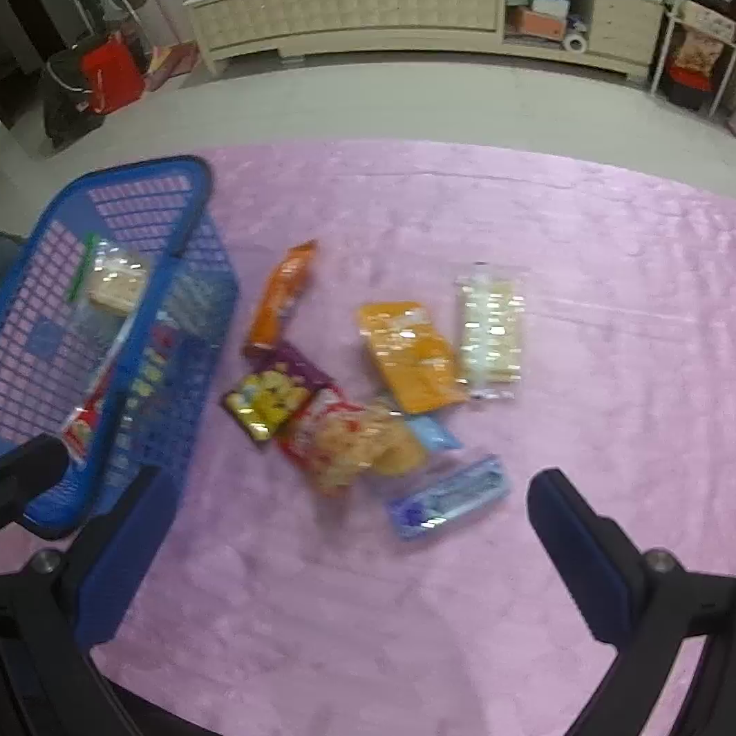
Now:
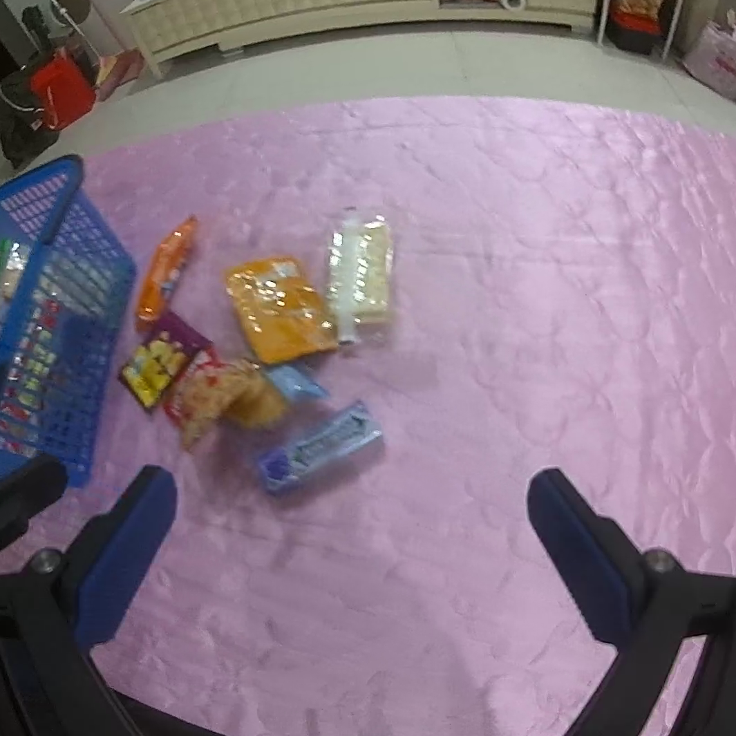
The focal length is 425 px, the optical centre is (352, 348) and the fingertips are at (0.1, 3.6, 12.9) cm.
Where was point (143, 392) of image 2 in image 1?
[254, 424]
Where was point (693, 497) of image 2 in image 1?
out of view
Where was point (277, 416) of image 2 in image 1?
[413, 465]
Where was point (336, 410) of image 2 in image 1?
[469, 462]
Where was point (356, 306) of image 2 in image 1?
[490, 363]
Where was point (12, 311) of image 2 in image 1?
[137, 327]
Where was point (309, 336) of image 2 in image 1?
[442, 387]
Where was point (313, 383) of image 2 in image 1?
[447, 435]
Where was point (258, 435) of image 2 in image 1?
[388, 481]
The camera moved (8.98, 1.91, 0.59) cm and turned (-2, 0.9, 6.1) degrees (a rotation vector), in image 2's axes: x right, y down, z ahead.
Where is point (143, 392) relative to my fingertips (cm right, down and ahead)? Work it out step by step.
Same point in image 1: (254, 424)
Lens distortion: too large to triangulate
Estimated depth ≈ 29.8 cm
Right of the camera ≈ -16.1 cm
Down from the camera ≈ 3.4 cm
From the fingertips = (right, down, depth) − fingertips = (-16.1, 3.4, 29.8) − (0.1, 3.6, 12.9) = (-16.2, -0.2, 16.9) cm
Is that point where the fingertips would close? no
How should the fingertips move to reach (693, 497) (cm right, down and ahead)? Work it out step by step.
Same point in image 1: out of view, so can't triangulate
Estimated depth ≈ 20.5 cm
Right of the camera ≈ 23.2 cm
Down from the camera ≈ 10.2 cm
From the fingertips = (right, down, depth) − fingertips = (23.2, 10.2, 20.5) − (0.1, 3.6, 12.9) = (23.1, 6.6, 7.6) cm
Is that point where the fingertips would close? no
